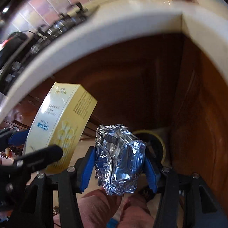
[request] Can you tell me which is farther away, the round yellow-rimmed bin near (159,142) or the brown cabinet near (152,78)?
[reply] the round yellow-rimmed bin
[request] Note to self: check how much farther pixel (124,33) is from the camera than the crumpled foil ball near (119,157).
[reply] 1.3 inches
[request] From the camera, how far is pixel (153,57)?
[reply] 7.1 inches
[request] Of the two, pixel (122,130) and pixel (190,52), which is closest to the camera?
[reply] pixel (122,130)
[request] What's the 3D distance the crumpled foil ball near (119,157) to the brown cabinet near (152,78)?
[reply] 8.8 inches
[request] Camera-to-pixel (159,70) range?
[reply] 8.5 inches
[request] Which is further into the scene, pixel (172,121) or pixel (96,42)?
[reply] pixel (172,121)
[request] Let me check the distance from pixel (190,52) to the round yellow-rimmed bin near (159,142).
[reply] 18.8 inches
